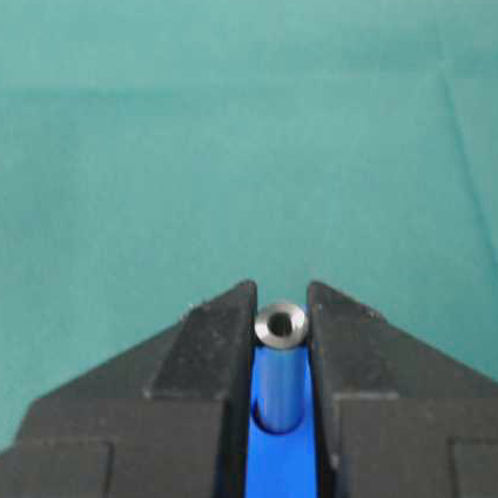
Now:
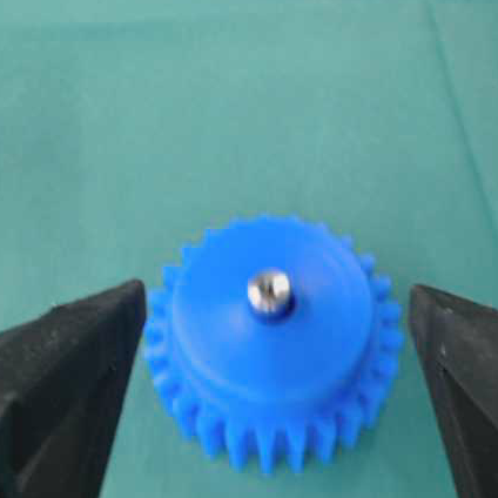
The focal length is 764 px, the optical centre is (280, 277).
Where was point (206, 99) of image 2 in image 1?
[210, 170]
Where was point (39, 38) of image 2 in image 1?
[40, 102]
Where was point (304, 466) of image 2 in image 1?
out of view
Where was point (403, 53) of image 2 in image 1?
[417, 128]
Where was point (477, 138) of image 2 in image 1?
[494, 219]
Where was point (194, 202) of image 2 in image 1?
[194, 280]
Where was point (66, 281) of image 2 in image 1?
[54, 362]
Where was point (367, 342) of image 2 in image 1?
hidden
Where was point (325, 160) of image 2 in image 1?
[334, 238]
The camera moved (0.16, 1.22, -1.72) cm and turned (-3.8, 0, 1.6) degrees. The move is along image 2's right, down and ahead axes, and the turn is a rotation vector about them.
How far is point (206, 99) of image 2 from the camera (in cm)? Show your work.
Same point in image 1: (210, 170)
Lens distortion: small
With the camera's turn undone = (210, 170) rotated by (3.8, 0, -1.6) degrees = (205, 120)
Shift in y = 120 - 99 = 21 px
Pixels from centre = 120 - 277 = -157 px
Depth = (focal length * move down - pixels from centre * move ahead) / shift = (764 * 1.22 - (-157) * (-1.72)) / 21 = (932.08 - 270.04) / 21 = 662.04 / 21 = 31.5 cm
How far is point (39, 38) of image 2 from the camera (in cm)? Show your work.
Same point in image 1: (40, 102)
Lens distortion: small
With the camera's turn undone = (40, 102) rotated by (3.8, 0, -1.6) degrees = (30, 55)
Shift in y = 55 - 38 = 17 px
Pixels from centre = 55 - 277 = -222 px
Depth = (focal length * move down - pixels from centre * move ahead) / shift = (764 * 1.22 - (-222) * (-1.72)) / 17 = (932.08 - 381.84) / 17 = 550.24 / 17 = 32.4 cm
